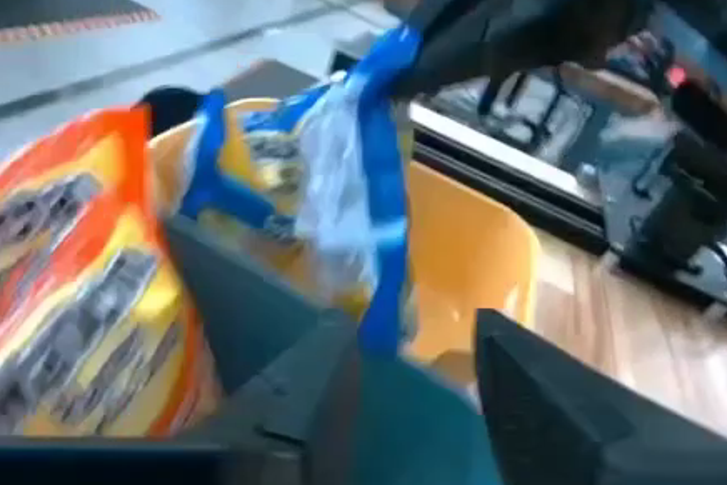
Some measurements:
**am i left of the yellow bin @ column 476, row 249
A) No
B) Yes**
B

**How far does the hand need to go straight ahead to be even with the yellow bin?
A) 22.6 cm
B) 212.3 cm
C) 100.6 cm
D) 47.7 cm**
A

